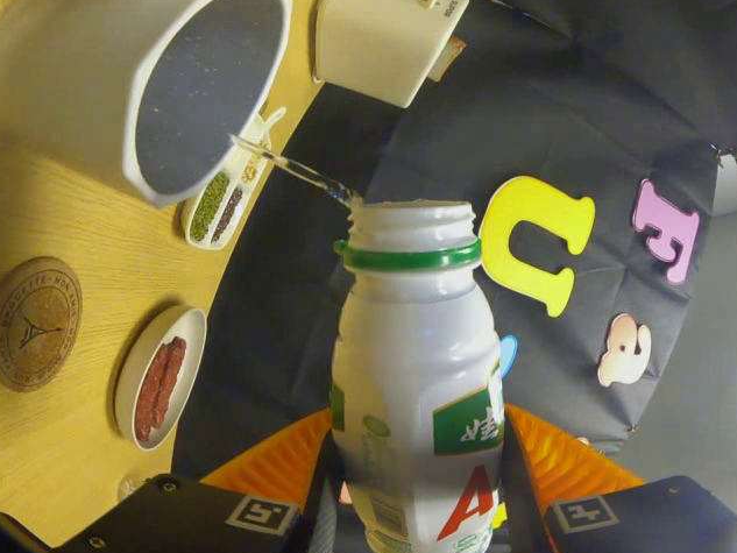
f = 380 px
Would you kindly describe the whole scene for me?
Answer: A gripper with orange pads is holding up an open container while a clear stream of liquid runs between it and a larger white vessel. A wooden surface on the left holds dishes of food and a round disc. Behind them is a dark backdrop decorated with colourful letter shapes.
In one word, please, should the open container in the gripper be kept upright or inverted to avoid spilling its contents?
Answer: Upright
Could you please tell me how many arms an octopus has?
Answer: Eight arms
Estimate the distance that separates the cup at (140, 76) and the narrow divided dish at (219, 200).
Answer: 43.9 cm.
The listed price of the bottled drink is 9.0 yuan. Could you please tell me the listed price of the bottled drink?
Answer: The listed price of the bottled drink is 9.0 yuan.
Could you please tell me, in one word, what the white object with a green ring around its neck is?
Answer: Bottle
